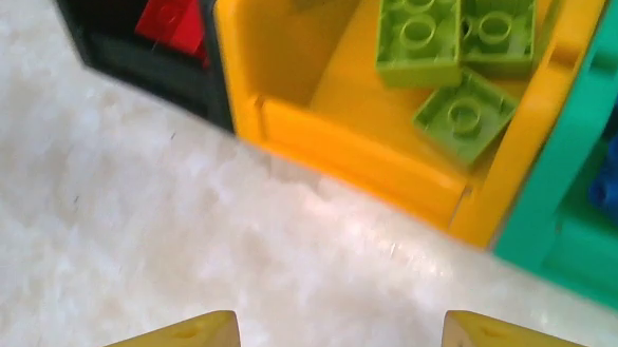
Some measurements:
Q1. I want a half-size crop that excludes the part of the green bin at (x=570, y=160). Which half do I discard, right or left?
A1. right

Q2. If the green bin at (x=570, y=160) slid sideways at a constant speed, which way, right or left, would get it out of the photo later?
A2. left

